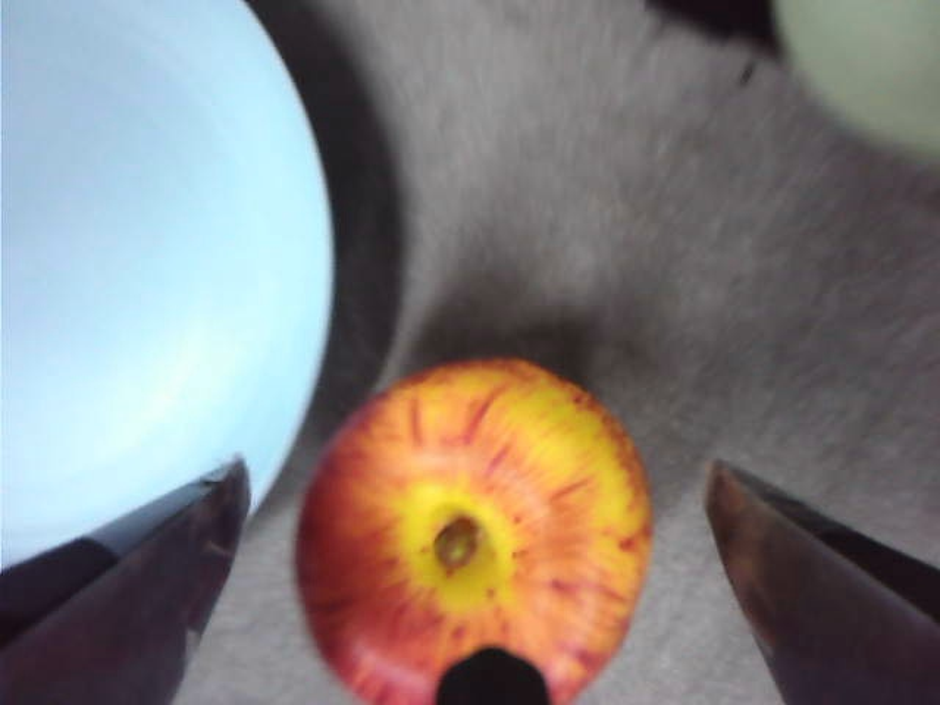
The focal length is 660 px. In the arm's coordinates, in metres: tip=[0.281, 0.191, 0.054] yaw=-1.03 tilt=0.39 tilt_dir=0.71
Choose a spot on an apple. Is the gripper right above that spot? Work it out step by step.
Apple: at (478, 517)
Where the gripper would land: (481, 478)
Offset right in the image ≈ 0.000 m
Offset up in the image ≈ -0.004 m
Image right, in the arm's axes = (cos(yaw), sin(yaw)) = (cos(-1.03), sin(-1.03)) = (0.515, -0.857)
Image up, in the arm's axes = (-sin(yaw), cos(yaw)) = (0.857, 0.515)
Move = offset right × image right + offset up × image up = 0.000 × (0.515, -0.857) + (-0.004) × (0.857, 0.515) = (-0.003, -0.002) m
Target = tip + move = (0.281, 0.191) + (-0.003, -0.002) = (0.278, 0.189) m
Length of the move = √((-0.003)² + (-0.002)²) = 0.004 m
Lined up (within 0.02 m)? 0.004 < 0.02, so yes
